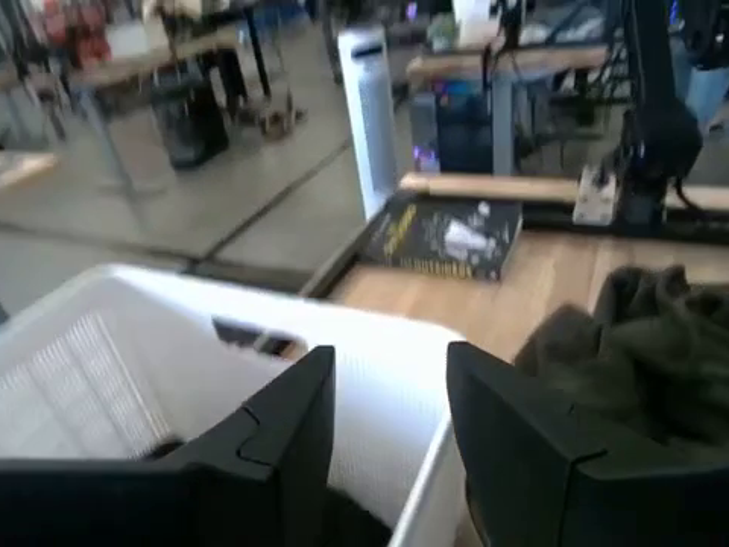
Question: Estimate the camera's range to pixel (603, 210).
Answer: About 73.7cm from the camera.

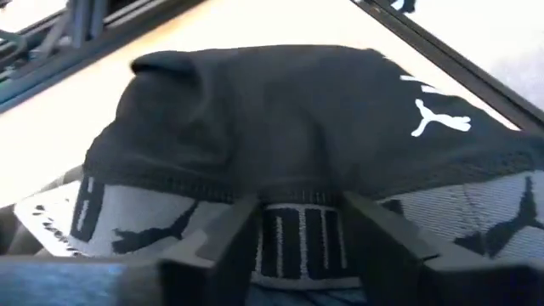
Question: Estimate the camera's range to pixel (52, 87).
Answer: About 25.4cm from the camera.

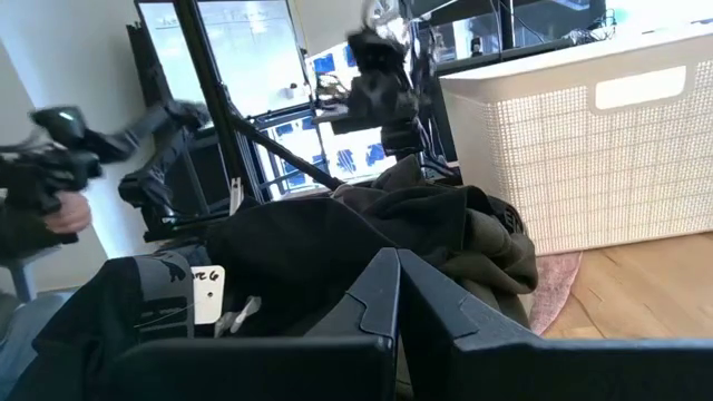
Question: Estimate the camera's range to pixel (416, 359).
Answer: About 8.1cm from the camera.

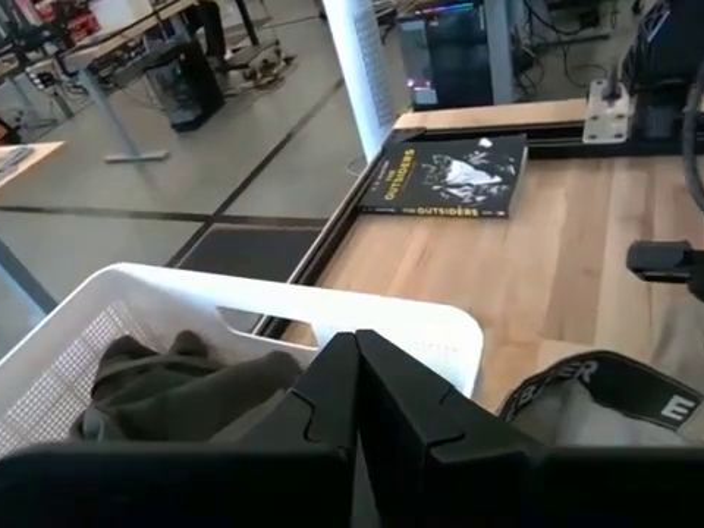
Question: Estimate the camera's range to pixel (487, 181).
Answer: About 67.2cm from the camera.

